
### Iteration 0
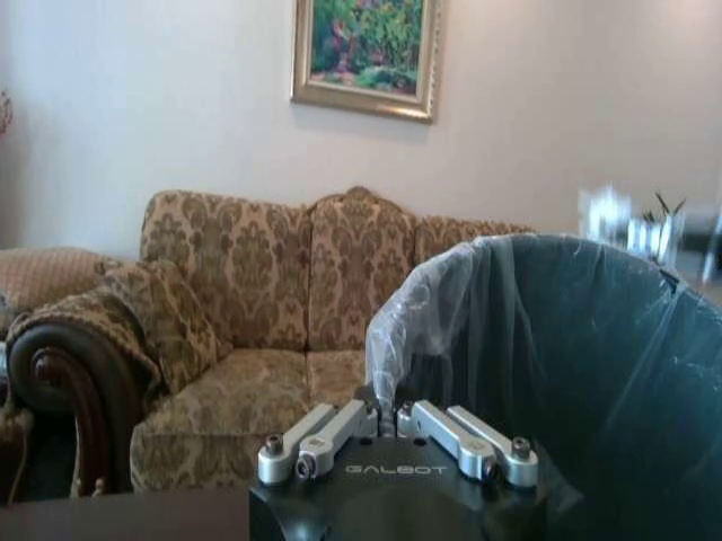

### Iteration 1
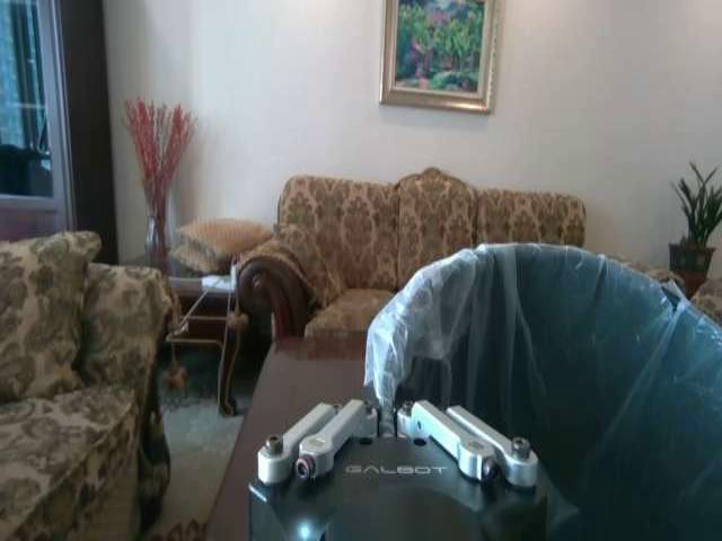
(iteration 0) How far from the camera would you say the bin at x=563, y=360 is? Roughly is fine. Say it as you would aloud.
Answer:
thirty centimetres
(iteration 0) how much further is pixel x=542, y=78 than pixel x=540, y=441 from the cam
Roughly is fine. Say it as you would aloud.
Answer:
one hundred ninety-seven centimetres
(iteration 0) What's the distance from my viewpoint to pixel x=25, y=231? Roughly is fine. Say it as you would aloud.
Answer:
one hundred seventy-nine centimetres
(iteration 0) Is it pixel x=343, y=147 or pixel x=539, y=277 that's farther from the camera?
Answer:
pixel x=343, y=147
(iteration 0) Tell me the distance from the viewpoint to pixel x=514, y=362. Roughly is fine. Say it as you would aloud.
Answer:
thirty-one centimetres
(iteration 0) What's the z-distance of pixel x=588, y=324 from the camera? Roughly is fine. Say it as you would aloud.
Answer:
thirty centimetres
